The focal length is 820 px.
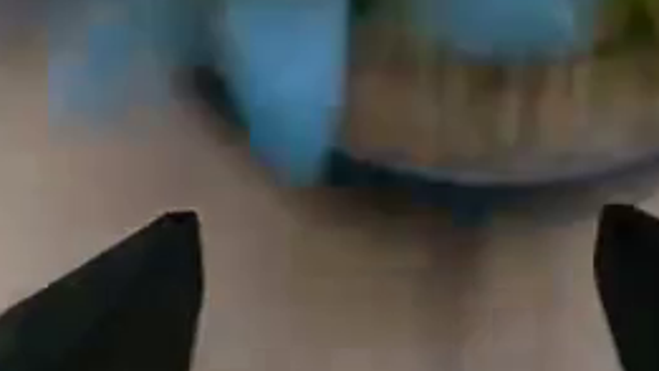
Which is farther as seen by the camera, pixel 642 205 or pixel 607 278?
pixel 642 205

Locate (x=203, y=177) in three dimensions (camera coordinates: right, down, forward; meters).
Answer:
(-0.022, -0.002, 0.144)

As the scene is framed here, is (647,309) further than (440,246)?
No

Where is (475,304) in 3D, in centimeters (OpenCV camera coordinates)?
(2.5, 2.0, 14.1)

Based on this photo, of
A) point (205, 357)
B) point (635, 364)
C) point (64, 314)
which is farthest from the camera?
point (205, 357)

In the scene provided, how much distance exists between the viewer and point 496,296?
14.1cm

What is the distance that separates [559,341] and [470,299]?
0.053ft

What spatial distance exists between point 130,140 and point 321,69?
42 millimetres

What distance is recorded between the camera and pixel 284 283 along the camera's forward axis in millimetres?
139

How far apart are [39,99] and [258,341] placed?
0.058m

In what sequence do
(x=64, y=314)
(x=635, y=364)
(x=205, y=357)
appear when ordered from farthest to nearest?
(x=205, y=357) > (x=635, y=364) > (x=64, y=314)

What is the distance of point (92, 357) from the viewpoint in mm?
73

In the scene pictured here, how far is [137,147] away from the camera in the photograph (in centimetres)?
14.4

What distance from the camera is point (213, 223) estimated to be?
0.464 feet

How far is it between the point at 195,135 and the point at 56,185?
0.082 feet

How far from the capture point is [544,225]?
5.75 inches

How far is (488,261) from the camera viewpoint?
0.143 m

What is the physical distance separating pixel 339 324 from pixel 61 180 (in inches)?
2.09

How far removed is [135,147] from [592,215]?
0.268ft

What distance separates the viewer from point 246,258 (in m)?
0.140

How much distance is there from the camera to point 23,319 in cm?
7.5

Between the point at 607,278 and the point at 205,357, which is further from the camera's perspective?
the point at 205,357

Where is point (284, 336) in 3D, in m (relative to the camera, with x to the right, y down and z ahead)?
(-0.007, 0.024, 0.136)
